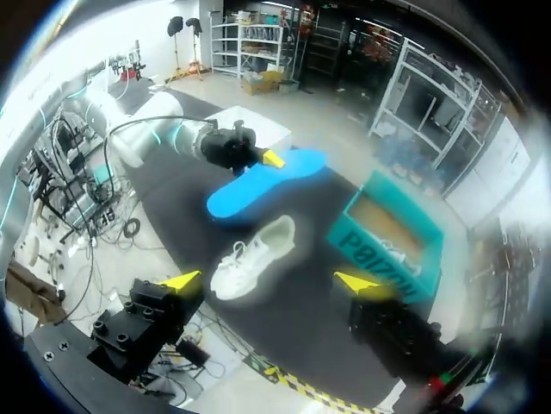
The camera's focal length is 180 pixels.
Input: Pixel (296,228) to pixel (188,140), how far in mm?
Output: 419 millimeters
Input: pixel (209,94) or pixel (296,228) nearer to camera
Output: pixel (296,228)
Input: What distance separates pixel (343,179) from the camera in mm?
Output: 740 millimeters
Input: Say the depth of pixel (188,140). (Unit: mm)
Output: 370 millimeters
Input: How far is pixel (382,133) from me, looking through this camera in mm?
Output: 2265 millimeters
